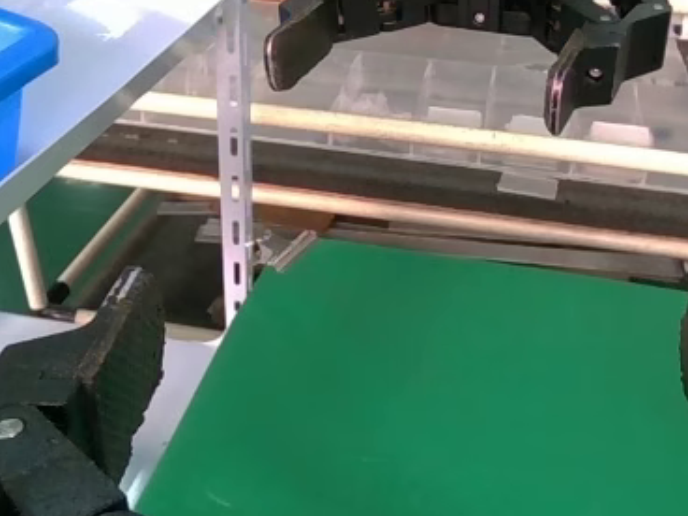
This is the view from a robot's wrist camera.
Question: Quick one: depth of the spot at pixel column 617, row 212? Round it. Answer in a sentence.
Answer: The distance between the camera and the spot at pixel column 617, row 212 comes out to 38 inches.

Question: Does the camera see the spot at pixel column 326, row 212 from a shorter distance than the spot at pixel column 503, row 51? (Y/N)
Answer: Y.

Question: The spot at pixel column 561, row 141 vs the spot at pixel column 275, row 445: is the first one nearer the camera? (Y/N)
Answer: N.

